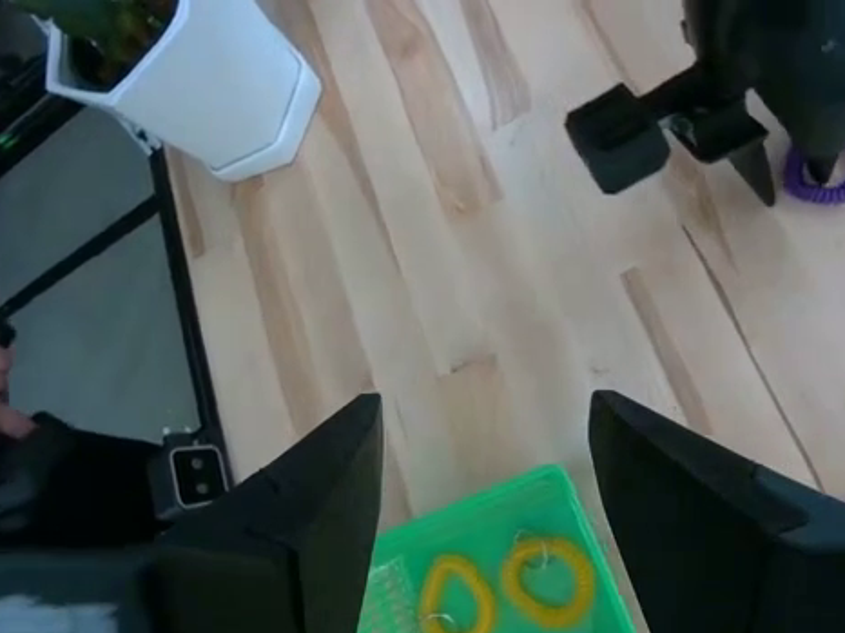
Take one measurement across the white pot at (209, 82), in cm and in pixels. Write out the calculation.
True size ≈ 18.6 cm
Edges: (48, 90), (320, 90)
Apparent size = 320 - 48 = 272 px
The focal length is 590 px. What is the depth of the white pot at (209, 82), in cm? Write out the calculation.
Distance from the camera = focal length * true size / apparent size = 590 * 18.6 / 272 = 40.3 cm
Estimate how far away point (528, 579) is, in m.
0.342
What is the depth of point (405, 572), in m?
0.374
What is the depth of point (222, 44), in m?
0.380
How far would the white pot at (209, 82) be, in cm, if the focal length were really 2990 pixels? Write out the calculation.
Distance from the camera = focal length * true size / apparent size = 2990 * 18.6 / 272 = 204.5 cm
